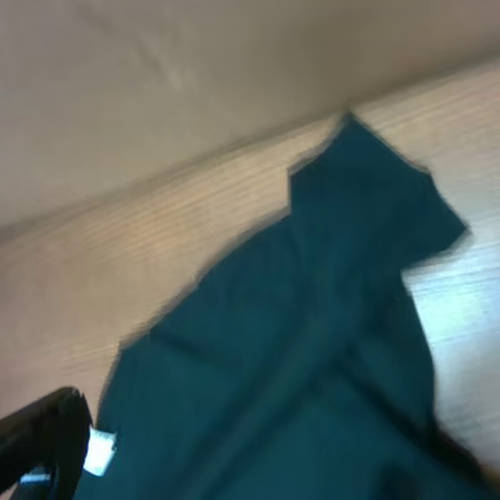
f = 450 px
<question>Based on this camera view, which vertical direction (down or up) increases the gripper's clearance from the small white label located at (100, 446)? Format: JSON</question>
<answer>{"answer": "up"}</answer>
<question>Would the black fabric located at (267, 402) need to move right or left in this photo to end up aligned with the gripper? Format: JSON</question>
<answer>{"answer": "right"}</answer>
<question>With the small white label located at (100, 446) as the goal, is the required motion of the black fabric located at (267, 402) to the left or to the right in the image? Format: JSON</question>
<answer>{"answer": "left"}</answer>
